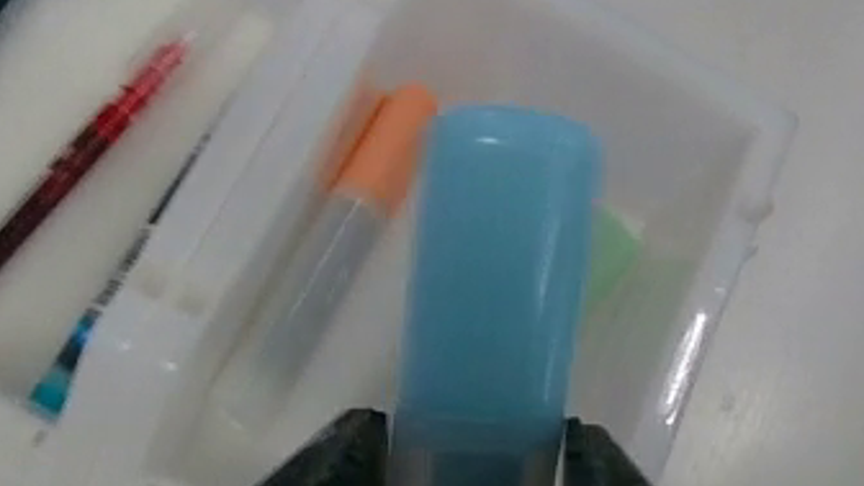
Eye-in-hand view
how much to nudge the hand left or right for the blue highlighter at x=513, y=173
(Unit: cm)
0.6 centimeters right
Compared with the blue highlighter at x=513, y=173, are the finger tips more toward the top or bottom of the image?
bottom
